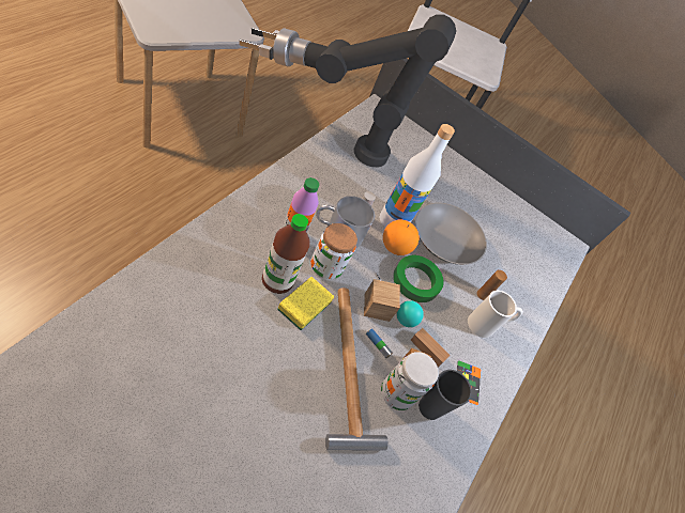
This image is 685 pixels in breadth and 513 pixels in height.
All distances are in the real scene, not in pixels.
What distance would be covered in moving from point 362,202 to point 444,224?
26.3 centimetres

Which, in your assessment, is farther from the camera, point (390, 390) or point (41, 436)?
point (390, 390)

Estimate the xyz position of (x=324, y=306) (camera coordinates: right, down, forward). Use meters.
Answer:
(-0.036, 0.102, 1.103)

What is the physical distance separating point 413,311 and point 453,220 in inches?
14.09

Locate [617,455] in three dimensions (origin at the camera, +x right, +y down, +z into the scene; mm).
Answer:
(964, 701, 1892)

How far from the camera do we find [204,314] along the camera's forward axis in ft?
3.395

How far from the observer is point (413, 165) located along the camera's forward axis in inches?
46.14

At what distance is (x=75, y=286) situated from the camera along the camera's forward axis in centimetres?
166.1

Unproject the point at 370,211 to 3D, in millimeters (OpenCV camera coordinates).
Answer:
(64, -103, 1220)

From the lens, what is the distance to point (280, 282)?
1.078 meters

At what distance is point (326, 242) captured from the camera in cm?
109.1

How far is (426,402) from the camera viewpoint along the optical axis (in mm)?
1019

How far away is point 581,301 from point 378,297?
59.78 inches

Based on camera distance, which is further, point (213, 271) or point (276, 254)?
point (213, 271)

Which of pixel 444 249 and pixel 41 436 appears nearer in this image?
pixel 41 436

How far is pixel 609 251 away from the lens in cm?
254.8

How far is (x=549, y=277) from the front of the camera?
1384mm

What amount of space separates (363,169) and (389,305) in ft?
1.480

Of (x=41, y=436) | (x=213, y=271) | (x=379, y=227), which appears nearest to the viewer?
(x=41, y=436)

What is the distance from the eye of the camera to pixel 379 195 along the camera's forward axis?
137.3cm

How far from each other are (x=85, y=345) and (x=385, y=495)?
0.583 meters

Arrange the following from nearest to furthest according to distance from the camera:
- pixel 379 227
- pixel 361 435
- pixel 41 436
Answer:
1. pixel 41 436
2. pixel 361 435
3. pixel 379 227

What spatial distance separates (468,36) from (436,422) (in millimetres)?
1905
